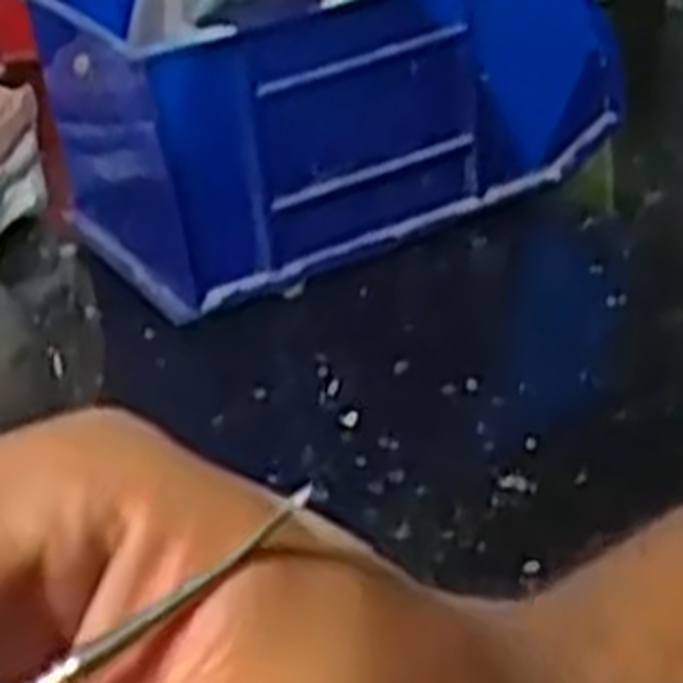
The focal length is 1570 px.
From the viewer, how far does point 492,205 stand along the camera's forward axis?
523 millimetres

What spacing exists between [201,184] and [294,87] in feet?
0.133

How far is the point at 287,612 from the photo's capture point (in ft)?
0.611

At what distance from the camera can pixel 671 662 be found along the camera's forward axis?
8.86 inches

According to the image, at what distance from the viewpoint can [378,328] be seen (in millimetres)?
467

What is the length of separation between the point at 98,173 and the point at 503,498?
22.8cm

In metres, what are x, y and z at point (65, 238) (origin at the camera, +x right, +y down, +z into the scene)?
(-0.096, -0.036, 0.548)

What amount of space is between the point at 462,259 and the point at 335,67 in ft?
0.245

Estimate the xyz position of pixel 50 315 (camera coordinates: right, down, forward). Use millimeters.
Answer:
(-104, -9, 561)

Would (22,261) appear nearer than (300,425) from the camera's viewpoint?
No

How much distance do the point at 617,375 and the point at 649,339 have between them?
0.017 meters

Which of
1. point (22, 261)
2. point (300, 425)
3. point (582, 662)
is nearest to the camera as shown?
point (582, 662)

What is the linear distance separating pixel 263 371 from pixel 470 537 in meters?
0.102

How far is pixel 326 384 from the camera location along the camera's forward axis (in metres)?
0.441

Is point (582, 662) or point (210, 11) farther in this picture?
point (210, 11)

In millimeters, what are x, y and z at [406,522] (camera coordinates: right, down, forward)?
(15, 43, 378)

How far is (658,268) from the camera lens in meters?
0.475

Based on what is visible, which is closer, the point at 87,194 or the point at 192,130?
the point at 192,130

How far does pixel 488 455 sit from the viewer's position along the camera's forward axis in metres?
0.403

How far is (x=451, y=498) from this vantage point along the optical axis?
1.269 feet

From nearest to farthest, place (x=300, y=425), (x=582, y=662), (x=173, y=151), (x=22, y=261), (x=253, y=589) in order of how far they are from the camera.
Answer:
(x=253, y=589) → (x=582, y=662) → (x=300, y=425) → (x=173, y=151) → (x=22, y=261)

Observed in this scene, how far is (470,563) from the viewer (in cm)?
36.5

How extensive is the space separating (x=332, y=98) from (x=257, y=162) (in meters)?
0.030
